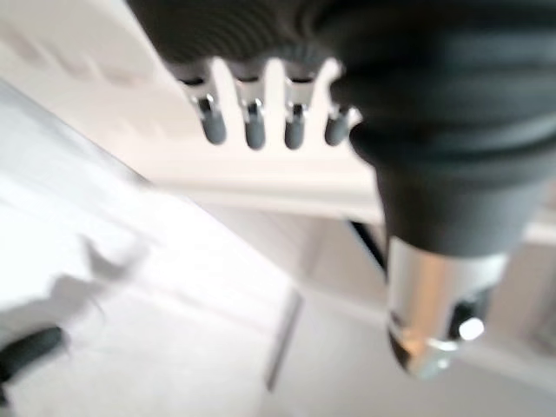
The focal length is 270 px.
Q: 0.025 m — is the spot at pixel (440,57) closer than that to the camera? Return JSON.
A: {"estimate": false}
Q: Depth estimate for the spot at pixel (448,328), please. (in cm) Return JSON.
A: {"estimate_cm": 9.8}
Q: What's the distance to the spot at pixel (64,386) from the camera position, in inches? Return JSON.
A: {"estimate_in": 27.3}
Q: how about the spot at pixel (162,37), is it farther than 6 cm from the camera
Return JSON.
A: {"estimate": true}
